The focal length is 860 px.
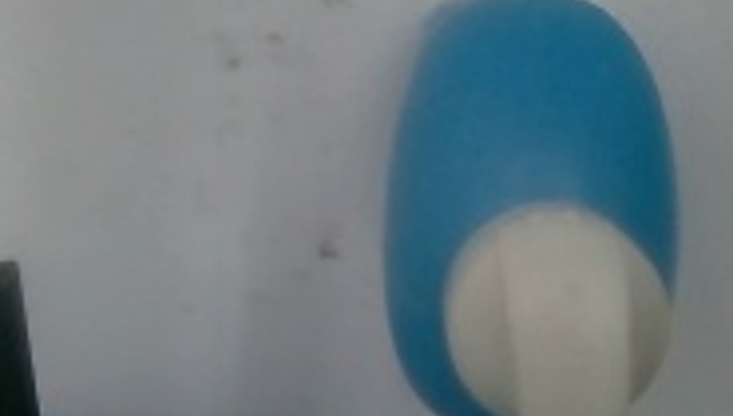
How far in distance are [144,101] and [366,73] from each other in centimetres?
8.1

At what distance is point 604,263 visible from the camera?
122 mm

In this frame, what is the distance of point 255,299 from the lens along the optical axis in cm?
32.5

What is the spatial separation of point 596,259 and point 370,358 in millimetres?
214

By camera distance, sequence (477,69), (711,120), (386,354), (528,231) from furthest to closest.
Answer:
(386,354), (711,120), (477,69), (528,231)

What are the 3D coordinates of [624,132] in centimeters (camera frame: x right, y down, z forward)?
(4.3, -1.3, 14.5)

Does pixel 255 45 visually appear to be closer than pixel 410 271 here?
No

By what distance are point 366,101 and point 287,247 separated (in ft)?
0.203

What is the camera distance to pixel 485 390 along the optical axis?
0.418 feet

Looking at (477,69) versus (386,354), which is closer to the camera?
(477,69)

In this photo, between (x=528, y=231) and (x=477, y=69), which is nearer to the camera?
(x=528, y=231)

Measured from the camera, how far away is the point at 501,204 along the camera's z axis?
5.42 inches

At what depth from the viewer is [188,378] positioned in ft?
1.093

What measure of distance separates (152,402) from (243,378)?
0.125 feet

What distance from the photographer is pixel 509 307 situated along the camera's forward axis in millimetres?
121

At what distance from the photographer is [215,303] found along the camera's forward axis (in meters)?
0.326

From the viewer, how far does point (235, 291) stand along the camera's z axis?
325 millimetres

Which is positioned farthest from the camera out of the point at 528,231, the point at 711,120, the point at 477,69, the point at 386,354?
the point at 386,354

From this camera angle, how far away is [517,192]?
0.452 feet

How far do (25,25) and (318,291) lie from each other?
14.2cm

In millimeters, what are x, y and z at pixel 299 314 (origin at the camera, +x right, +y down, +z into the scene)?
(-25, 41, 326)

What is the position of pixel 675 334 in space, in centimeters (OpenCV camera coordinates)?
(11.6, 4.8, 32.2)

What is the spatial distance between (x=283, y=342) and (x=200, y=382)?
0.037 m
